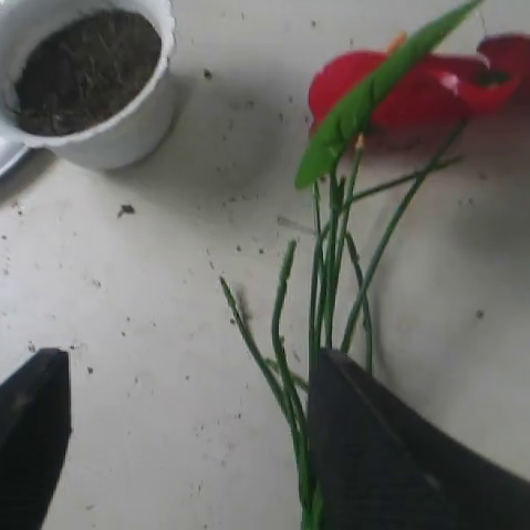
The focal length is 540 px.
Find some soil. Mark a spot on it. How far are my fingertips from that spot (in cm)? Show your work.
Where the fingertips would meet: pixel (190, 387), depth ≈ 12.0 cm
Soil: pixel (82, 75), depth ≈ 34.1 cm
Forward = object depth - fingertip depth = 34.1 - 12.0 = 22.1 cm
Right of the fingertips ≈ -6.8 cm
Down from the fingertips ≈ -13.5 cm
Straight-line distance = √(forward² + right² + down²) = √(22.1² + (-6.8)² + (-13.5)²) = 26.8 cm
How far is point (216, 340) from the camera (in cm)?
32.0
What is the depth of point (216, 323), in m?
0.323
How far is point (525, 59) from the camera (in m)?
0.261
